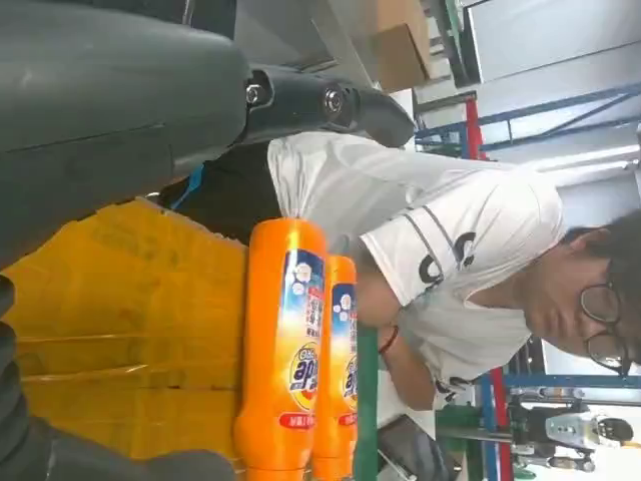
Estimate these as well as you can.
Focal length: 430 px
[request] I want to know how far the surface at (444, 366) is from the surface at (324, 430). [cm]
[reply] 50.0 cm
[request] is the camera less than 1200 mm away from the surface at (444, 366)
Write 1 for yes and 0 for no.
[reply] 1
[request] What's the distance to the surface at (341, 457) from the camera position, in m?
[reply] 0.498 m
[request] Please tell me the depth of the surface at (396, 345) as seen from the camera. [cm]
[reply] 90.6 cm
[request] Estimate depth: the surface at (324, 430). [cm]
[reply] 49.3 cm
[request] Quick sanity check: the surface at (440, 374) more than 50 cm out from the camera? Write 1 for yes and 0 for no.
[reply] 1
